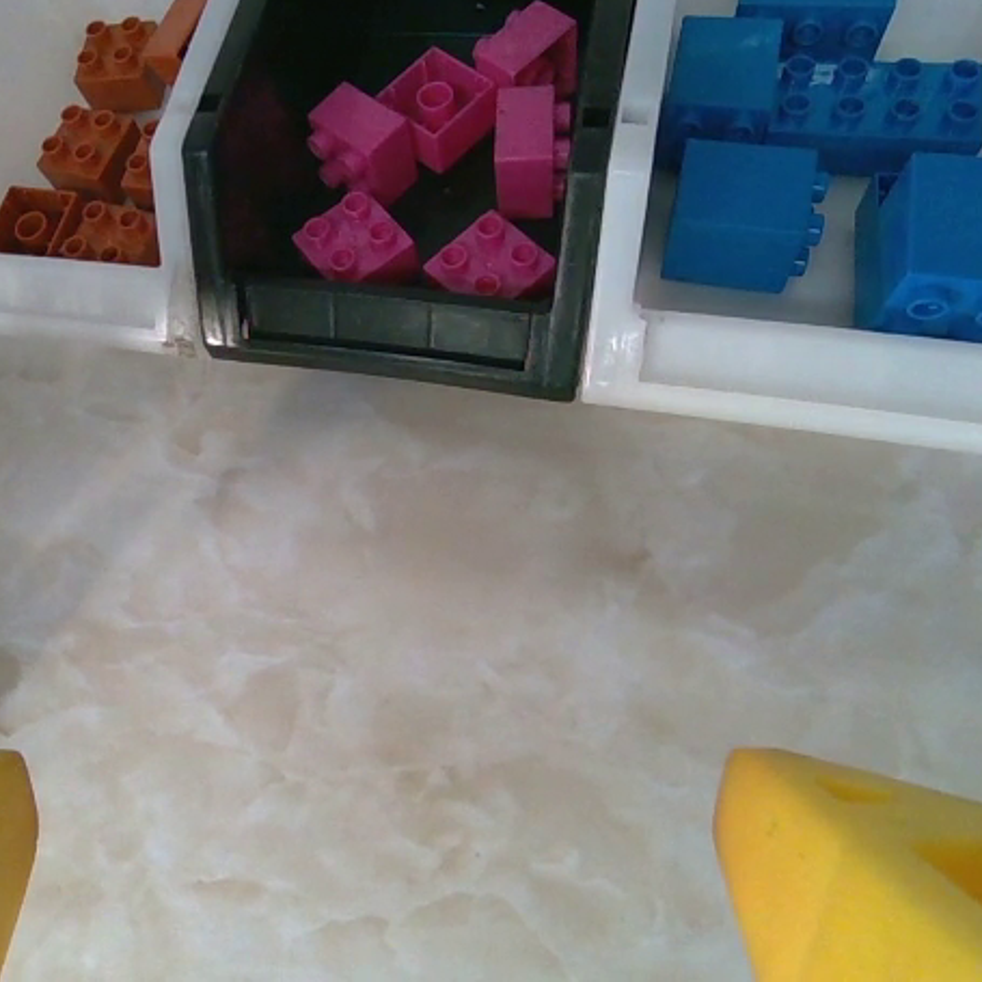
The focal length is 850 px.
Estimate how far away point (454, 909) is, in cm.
22.9
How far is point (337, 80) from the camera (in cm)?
32.3
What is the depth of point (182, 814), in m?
0.254
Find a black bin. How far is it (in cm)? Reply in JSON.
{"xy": [324, 16], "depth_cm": 30.4}
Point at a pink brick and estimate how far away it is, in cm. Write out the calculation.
Position in the image: (445, 98)
Opposite edges: (408, 68), (476, 143)
Apparent span = √((476 - 408)² + (143 - 68)²) = 101 px
Real span ≈ 3.8 cm
Depth = focal length × real span / apparent span = 850 × 3.8 / 101 = 32.0 cm
